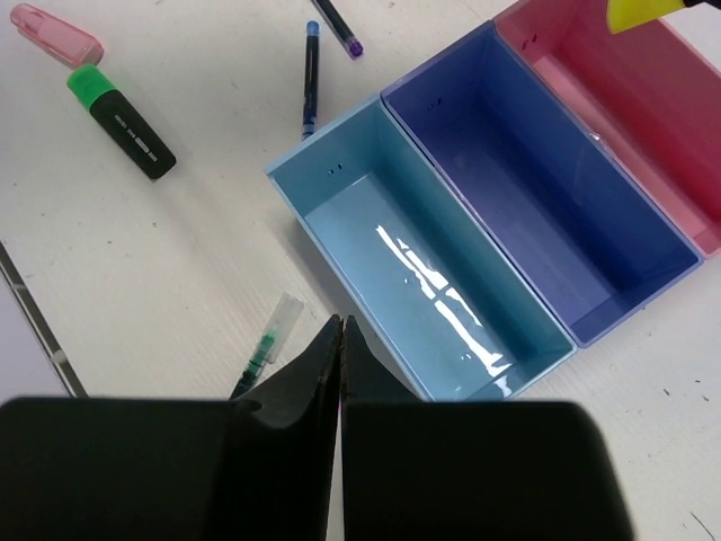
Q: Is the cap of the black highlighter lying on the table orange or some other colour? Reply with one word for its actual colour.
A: Green
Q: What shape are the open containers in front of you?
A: They are rectangular.
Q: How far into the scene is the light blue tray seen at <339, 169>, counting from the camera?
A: ~27.6 centimetres
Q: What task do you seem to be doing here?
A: I seem to be sorting pens and markers into the coloured bins.
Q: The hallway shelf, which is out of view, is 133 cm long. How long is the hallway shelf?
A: 133 cm
